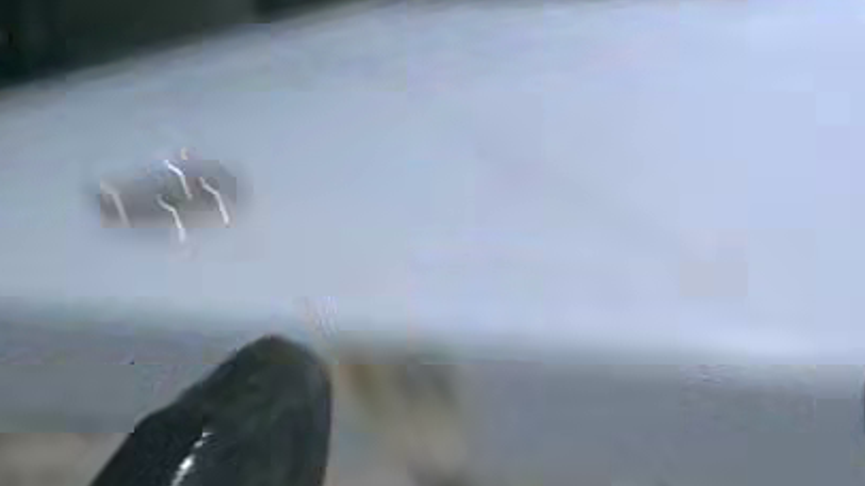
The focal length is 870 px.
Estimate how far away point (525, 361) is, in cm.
19.5
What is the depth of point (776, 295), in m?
0.202
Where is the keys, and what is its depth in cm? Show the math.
Position in the image: (169, 197)
Opposite edges: (103, 216), (237, 181)
Span in pixels = √((237 - 103)² + (216 - 181)²) = 138 px
Real span ≈ 4.6 cm
Distance = focal length × real span / span in pixels = 870 × 4.6 / 138 = 29.0 cm
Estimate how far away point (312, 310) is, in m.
0.214
